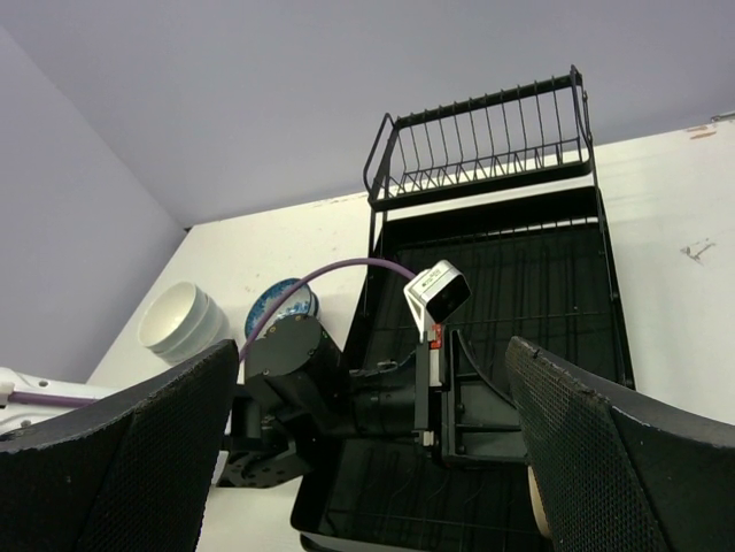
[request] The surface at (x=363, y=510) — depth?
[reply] Approximately 45 cm
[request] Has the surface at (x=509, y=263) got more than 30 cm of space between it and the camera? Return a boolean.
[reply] True
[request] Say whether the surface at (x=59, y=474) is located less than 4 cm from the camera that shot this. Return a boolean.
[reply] False
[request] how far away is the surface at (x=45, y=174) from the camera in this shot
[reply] Approximately 87 cm
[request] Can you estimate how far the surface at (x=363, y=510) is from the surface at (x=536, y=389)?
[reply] Approximately 39 cm
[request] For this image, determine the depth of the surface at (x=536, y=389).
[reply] Approximately 12 cm
